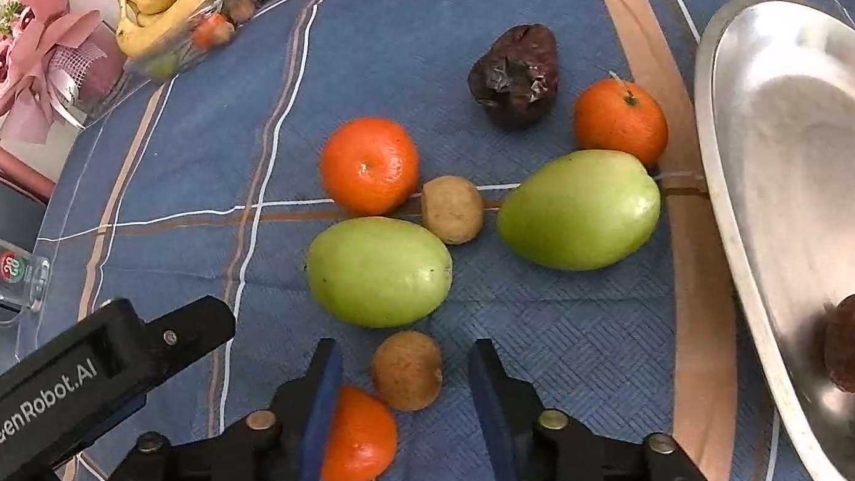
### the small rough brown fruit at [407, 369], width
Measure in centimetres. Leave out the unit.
2.3

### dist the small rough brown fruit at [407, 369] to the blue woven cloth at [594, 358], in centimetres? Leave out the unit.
6.2

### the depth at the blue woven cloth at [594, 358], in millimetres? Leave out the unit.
109

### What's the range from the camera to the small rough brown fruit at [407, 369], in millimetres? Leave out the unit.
113

